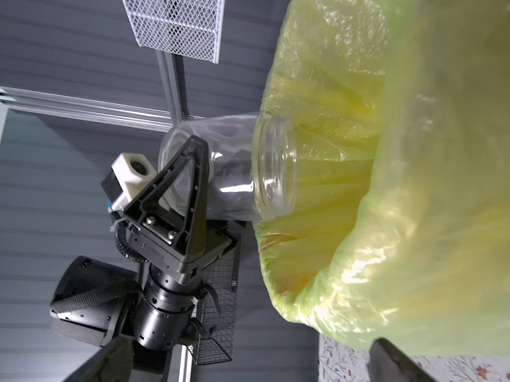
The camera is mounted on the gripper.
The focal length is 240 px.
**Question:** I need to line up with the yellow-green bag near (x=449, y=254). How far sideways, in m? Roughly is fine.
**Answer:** Right 0.07 meters

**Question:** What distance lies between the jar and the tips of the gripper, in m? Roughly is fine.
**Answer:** Approx. 0.13 meters

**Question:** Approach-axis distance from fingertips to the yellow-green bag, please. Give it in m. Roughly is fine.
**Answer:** Approx. 0.01 meters

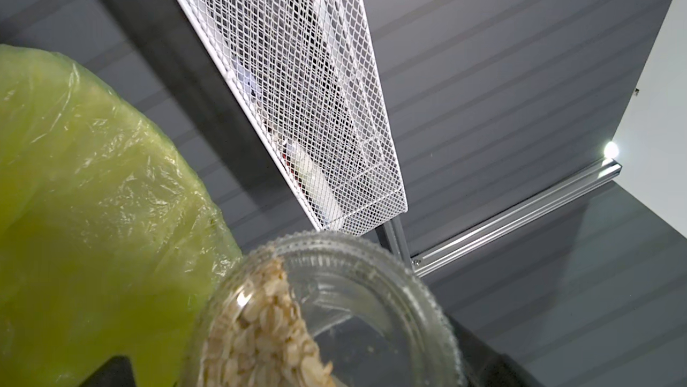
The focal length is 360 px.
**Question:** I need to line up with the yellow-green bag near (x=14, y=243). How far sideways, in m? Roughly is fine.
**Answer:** Left 0.18 meters

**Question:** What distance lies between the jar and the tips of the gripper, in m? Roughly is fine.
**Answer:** Approx. 0.02 meters

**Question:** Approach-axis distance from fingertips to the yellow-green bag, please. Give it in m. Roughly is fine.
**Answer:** Approx. 0.12 meters

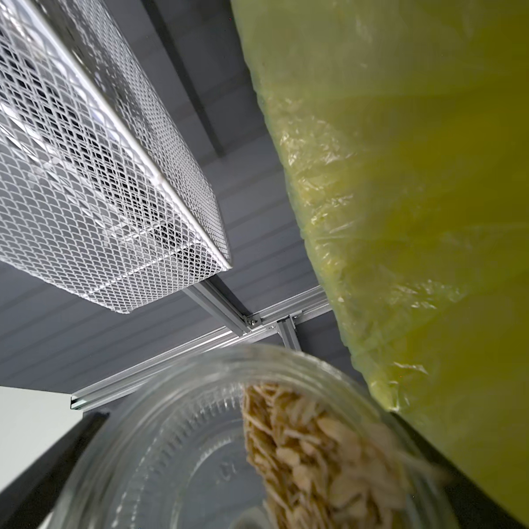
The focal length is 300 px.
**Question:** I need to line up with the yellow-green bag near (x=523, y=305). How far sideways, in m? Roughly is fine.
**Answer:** Right 0.12 meters

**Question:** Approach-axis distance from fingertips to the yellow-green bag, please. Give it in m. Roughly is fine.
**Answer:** Approx. 0.05 meters

